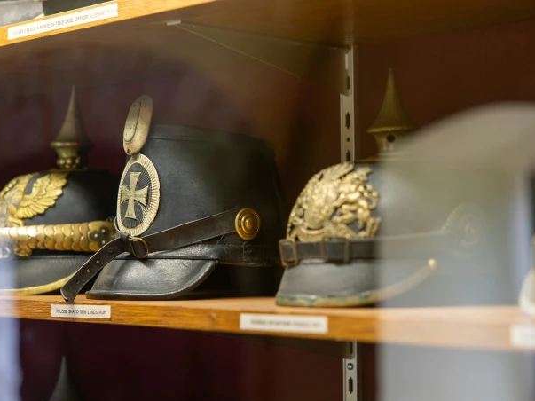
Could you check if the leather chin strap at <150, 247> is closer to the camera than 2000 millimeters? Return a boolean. true
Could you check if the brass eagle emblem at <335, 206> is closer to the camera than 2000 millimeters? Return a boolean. true
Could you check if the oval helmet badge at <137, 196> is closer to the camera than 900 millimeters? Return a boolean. false
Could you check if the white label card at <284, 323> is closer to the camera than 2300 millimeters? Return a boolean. true
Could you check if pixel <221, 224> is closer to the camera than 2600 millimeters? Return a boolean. true
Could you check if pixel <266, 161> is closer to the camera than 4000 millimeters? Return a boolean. true
